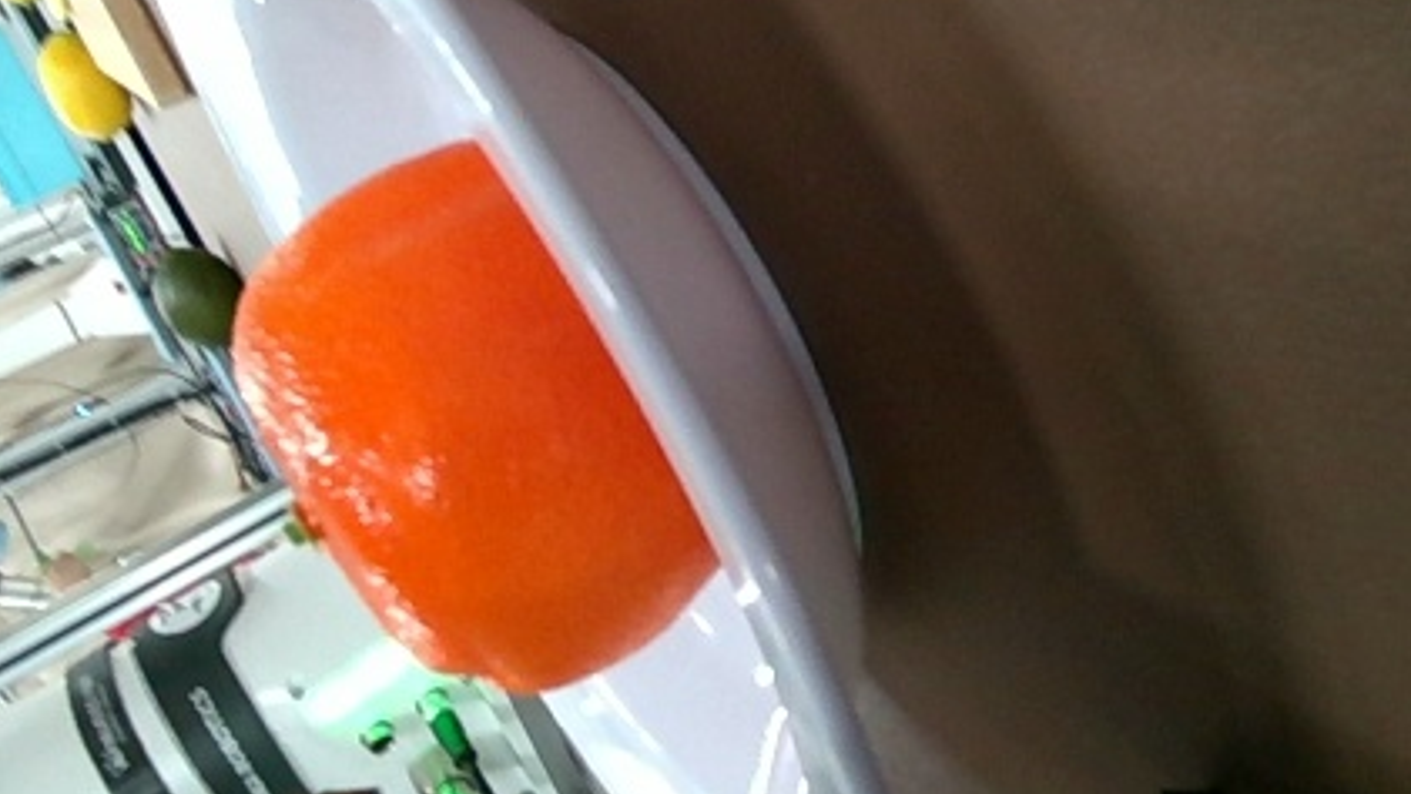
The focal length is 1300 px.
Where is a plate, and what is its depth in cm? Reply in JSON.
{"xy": [336, 58], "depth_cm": 21.6}
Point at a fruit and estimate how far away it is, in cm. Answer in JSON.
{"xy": [92, 105], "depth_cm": 94.8}
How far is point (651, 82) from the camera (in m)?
0.169
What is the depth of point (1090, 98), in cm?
10.1
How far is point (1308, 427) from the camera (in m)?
0.099
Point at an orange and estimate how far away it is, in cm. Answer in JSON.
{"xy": [447, 417], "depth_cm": 15.0}
